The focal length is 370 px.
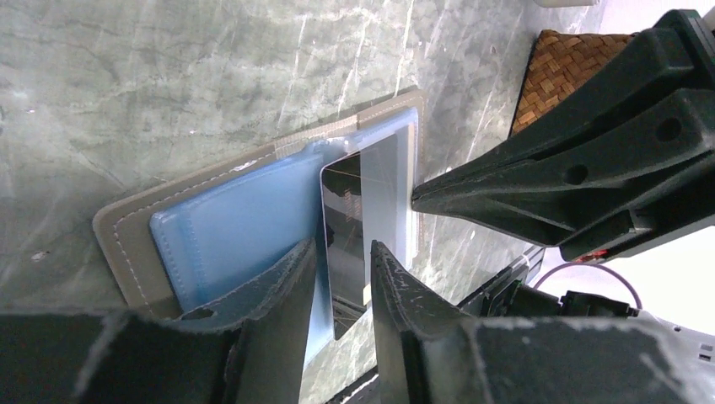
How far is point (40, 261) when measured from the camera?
8.4cm

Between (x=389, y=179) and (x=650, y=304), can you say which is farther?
(x=650, y=304)

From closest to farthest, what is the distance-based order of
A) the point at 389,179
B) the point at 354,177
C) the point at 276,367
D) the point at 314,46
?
the point at 276,367
the point at 314,46
the point at 354,177
the point at 389,179

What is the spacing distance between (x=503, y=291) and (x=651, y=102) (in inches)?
15.04

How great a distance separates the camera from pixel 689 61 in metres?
0.123

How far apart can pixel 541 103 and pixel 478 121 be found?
94mm

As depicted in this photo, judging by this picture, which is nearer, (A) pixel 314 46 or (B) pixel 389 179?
(A) pixel 314 46

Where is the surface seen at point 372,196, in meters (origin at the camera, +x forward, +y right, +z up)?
(0.177, 0.008, 0.004)

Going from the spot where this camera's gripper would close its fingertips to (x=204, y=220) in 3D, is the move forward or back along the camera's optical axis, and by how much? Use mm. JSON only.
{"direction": "back", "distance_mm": 36}

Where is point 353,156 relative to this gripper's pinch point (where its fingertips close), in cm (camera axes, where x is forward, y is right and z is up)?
(1.1, 0.5, 3.9)

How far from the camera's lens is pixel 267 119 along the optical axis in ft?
0.409

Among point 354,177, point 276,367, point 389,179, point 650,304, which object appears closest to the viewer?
point 276,367

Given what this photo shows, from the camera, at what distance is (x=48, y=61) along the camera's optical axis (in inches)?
3.01

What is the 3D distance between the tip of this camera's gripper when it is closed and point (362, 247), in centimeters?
3.1

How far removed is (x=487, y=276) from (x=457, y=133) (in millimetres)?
234

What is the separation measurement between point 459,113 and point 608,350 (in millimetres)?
233

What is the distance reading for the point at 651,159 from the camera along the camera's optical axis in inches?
4.82

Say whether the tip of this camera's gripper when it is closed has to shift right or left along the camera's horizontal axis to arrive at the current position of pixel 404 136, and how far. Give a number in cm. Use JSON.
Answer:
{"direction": "right", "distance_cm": 3.1}

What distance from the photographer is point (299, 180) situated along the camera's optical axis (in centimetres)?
14.0

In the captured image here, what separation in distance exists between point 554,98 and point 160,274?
1.106 ft

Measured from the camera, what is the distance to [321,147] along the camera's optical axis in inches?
5.81

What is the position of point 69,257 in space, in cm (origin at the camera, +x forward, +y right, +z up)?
(8.9, -7.1, -1.3)

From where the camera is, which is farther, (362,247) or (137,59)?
(362,247)

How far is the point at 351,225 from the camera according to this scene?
0.168 m

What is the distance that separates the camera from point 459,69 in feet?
0.750

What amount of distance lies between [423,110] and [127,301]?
0.548 ft

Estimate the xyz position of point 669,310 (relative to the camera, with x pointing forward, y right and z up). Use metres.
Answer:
(0.625, 0.543, -0.184)
